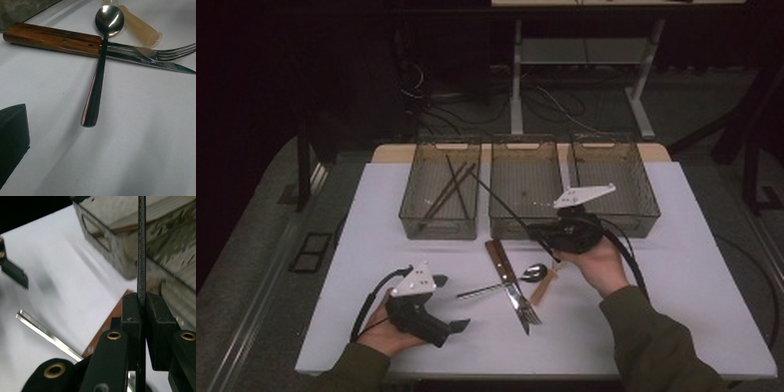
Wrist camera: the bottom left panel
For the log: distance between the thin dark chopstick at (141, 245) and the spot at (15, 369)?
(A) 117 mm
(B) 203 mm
(B) 203 mm
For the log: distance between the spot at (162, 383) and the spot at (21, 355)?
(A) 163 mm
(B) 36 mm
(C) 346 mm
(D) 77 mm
(A) 163 mm
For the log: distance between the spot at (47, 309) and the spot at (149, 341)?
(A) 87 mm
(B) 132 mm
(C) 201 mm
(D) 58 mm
(C) 201 mm
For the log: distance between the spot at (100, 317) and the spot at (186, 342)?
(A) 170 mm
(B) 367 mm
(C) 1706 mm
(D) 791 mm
(A) 170 mm
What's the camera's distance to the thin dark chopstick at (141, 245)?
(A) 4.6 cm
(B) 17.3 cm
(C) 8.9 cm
(C) 8.9 cm
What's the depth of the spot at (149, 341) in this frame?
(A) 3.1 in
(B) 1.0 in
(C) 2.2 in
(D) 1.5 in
(A) 3.1 in
